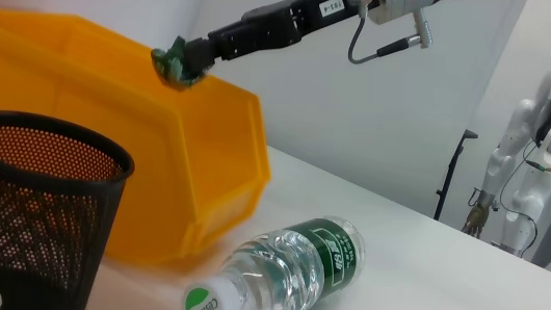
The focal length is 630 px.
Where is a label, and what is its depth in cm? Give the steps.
Pixel: (328, 236)
Edge pixels: (311, 220), (344, 286)
Span in pixels = sqrt((344 - 311)**2 + (286 - 220)**2) = 74 px
Physical span ~ 5.4 cm
Depth = focal length * physical span / span in pixels = 630 * 5.4 / 74 = 46.0 cm
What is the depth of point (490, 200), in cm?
230.5
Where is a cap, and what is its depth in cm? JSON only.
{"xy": [211, 302], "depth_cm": 36.2}
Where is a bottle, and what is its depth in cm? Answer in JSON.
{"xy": [288, 268], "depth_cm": 40.7}
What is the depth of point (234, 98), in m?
0.514
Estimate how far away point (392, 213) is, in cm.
76.5
